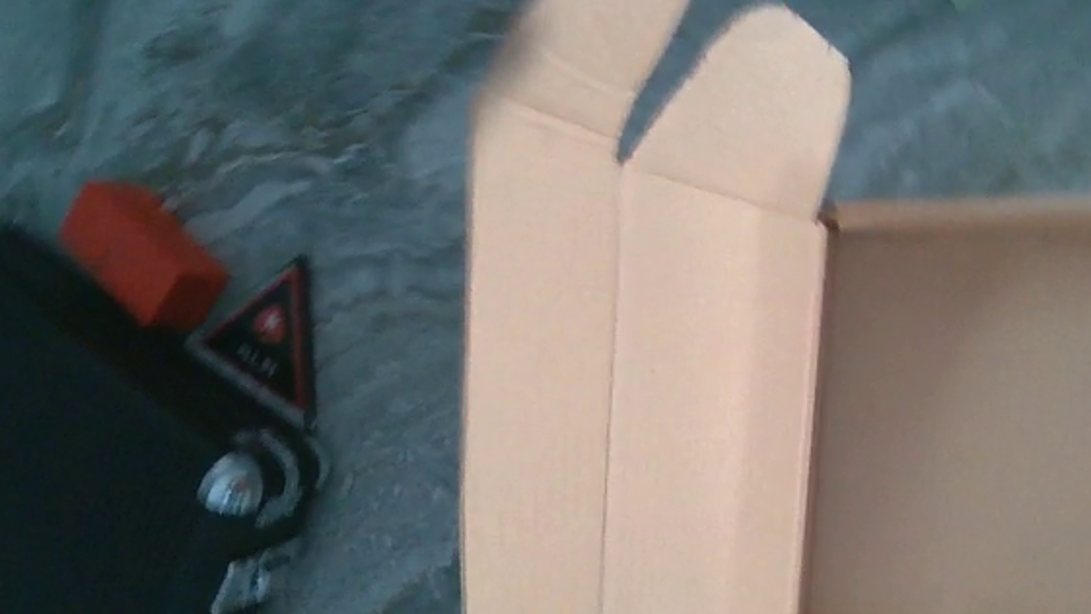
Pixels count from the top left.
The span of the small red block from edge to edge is 41 millimetres.
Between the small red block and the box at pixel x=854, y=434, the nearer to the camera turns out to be the box.
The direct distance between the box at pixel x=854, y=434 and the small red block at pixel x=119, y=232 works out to 292 millimetres.
